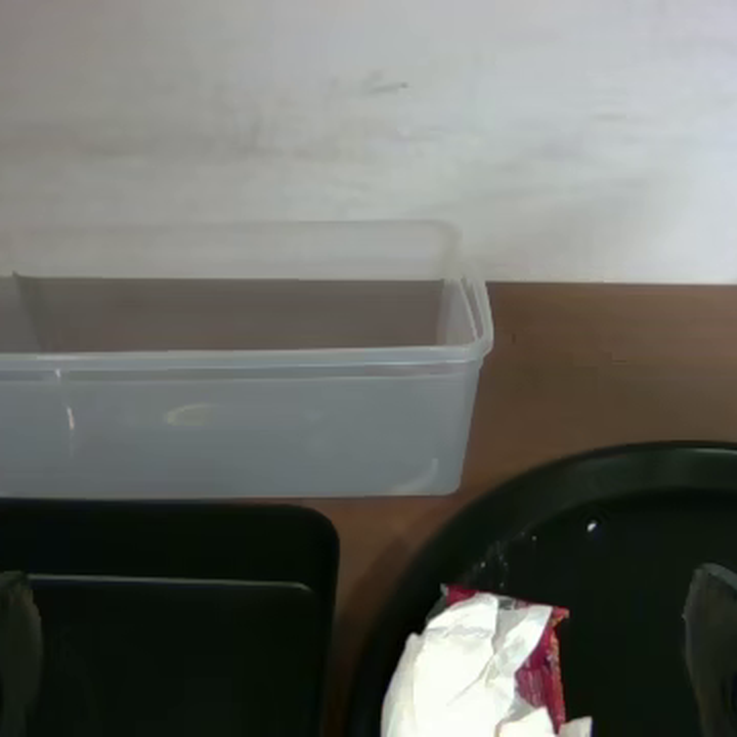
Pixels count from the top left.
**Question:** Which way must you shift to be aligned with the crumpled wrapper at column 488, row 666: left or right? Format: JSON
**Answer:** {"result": "right"}

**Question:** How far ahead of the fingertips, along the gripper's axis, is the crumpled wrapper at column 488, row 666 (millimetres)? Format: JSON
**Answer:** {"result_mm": 89}

